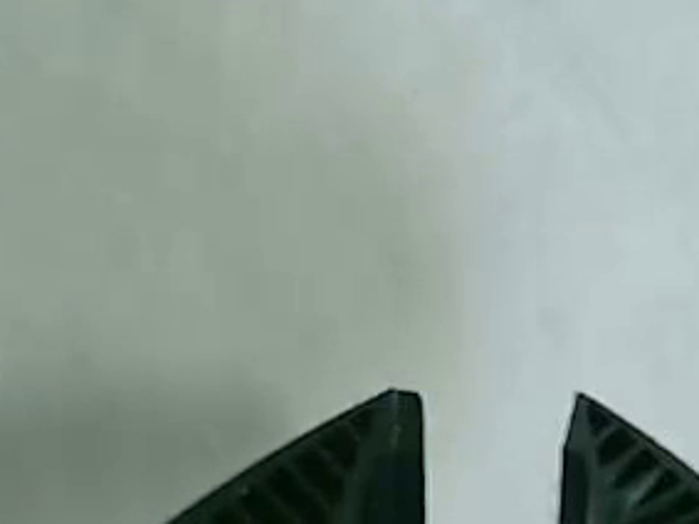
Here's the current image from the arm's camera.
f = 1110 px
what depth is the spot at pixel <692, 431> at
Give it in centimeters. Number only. 16.6
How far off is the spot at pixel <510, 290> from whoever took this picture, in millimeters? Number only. 167
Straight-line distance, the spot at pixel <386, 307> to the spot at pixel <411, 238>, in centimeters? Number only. 1.1
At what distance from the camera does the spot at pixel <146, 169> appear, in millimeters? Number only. 164
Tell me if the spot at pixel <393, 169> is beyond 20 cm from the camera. No.
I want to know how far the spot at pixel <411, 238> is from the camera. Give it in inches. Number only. 6.6
